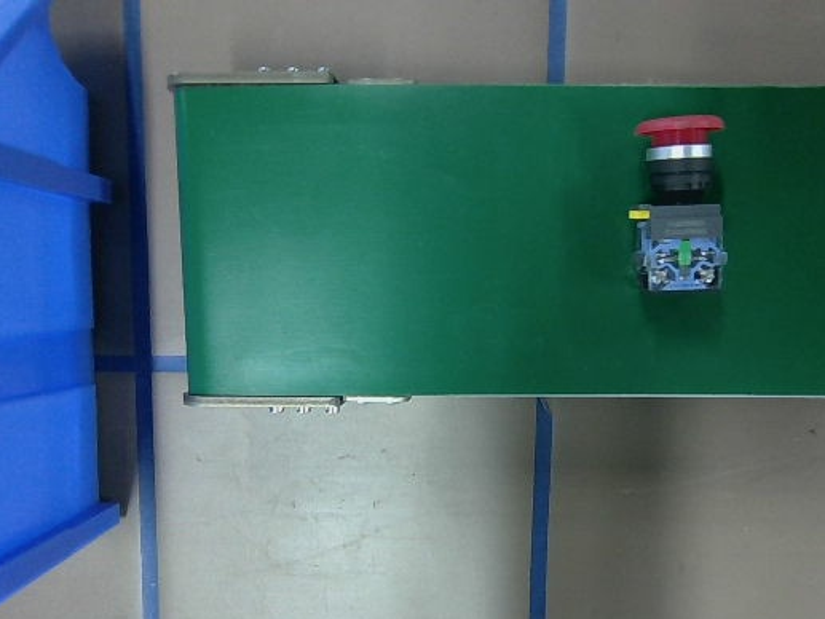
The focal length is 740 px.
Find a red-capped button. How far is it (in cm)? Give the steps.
Pixel: (690, 128)
Endpoints: (635, 133), (723, 127)
Size in the image = √((723 - 635)² + (133 - 127)²) = 88 px
Real size ≈ 4.1 cm
Distance from the camera = focal length × real size / size in the image = 740 × 4.1 / 88 = 34.5 cm
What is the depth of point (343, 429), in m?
0.445
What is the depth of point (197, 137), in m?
0.356
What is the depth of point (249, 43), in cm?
41.7
